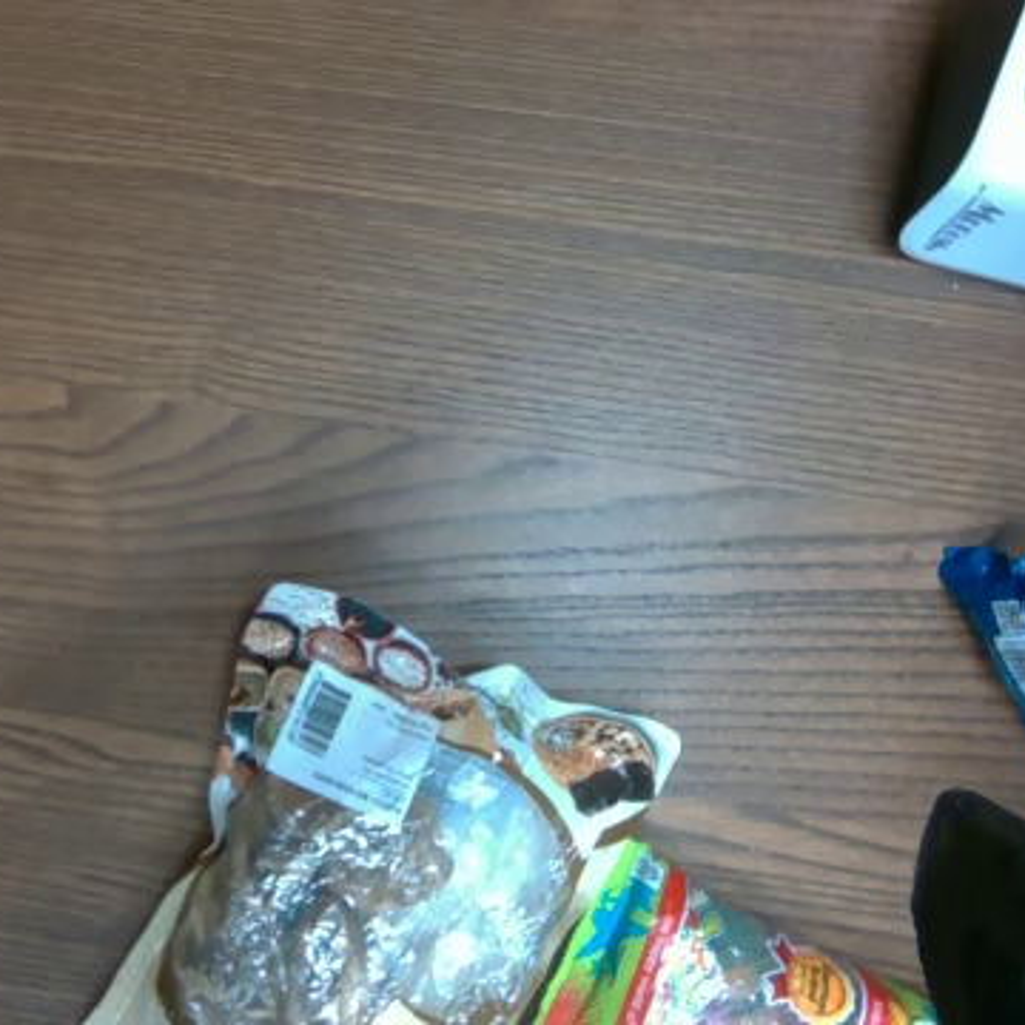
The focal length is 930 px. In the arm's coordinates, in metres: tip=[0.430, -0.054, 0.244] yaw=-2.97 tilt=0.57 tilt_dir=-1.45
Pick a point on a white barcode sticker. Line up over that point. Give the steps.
White barcode sticker: at (351, 750)
Going straight down, the gripper lands at: (395, 686)
Error right in the picture ≈ -0.014 m
Error up in the picture ≈ -0.021 m
Picture right, in the arm's axes = (cos(yaw), sin(yaw)) = (cos(-2.97), sin(-2.97)) = (-0.985, -0.171)
Picture up, in the arm's axes = (-sin(yaw), cos(yaw)) = (0.171, -0.985)
Move = error right × picture right + error up × picture up = -0.014 × (-0.985, -0.171) + (-0.021) × (0.171, -0.985) = (0.010, 0.023) m
New position = tip + move = (0.430, -0.054) + (0.010, 0.023) = (0.440, -0.031) m
Distance to move = √(0.010² + 0.023²) = 0.025 m
Lined up before moving (within 0.02 m)? 0.025 ≥ 0.02, so no
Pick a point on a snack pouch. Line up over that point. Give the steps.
Snack pouch: at (428, 795)
Going straight down, the gripper lands at: (395, 686)
Error right in the picture ≈ 0.011 m
Error up in the picture ≈ -0.035 m
Picture right, in the arm's axes = (cos(yaw), sin(yaw)) = (cos(-2.97), sin(-2.97)) = (-0.985, -0.171)
Picture up, in the arm's axes = (-sin(yaw), cos(yaw)) = (0.171, -0.985)
Move = error right × picture right + error up × picture up = 0.011 × (-0.985, -0.171) + (-0.035) × (0.171, -0.985) = (-0.017, 0.033) m
New position = tip + move = (0.430, -0.054) + (-0.017, 0.033) = (0.413, -0.021) m
Distance to move = √((-0.017)² + 0.033²) = 0.037 m
Lined up before moving (within 0.02 m)? 0.037 ≥ 0.02, so no
